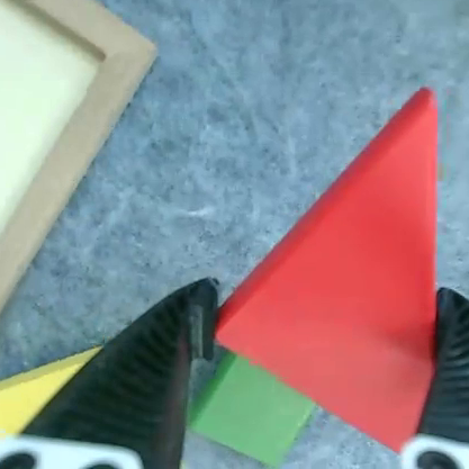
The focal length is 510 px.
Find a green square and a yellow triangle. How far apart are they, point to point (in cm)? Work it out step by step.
Green square: at (252, 407), depth ≈ 17.1 cm
Yellow triangle: at (5, 400), depth ≈ 16.3 cm
Offset across the image ≈ 7.9 cm
Depth offset = 17.1 - 16.3 = 0.8 cm
Straight-line distance = √(offset across the image² + depth offset²) = √(7.9² + 0.8²) = 7.9 cm
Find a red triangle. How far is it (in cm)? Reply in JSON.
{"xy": [353, 288], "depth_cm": 10.5}
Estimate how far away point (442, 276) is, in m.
0.176
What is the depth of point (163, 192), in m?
0.162
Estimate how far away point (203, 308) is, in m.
0.110
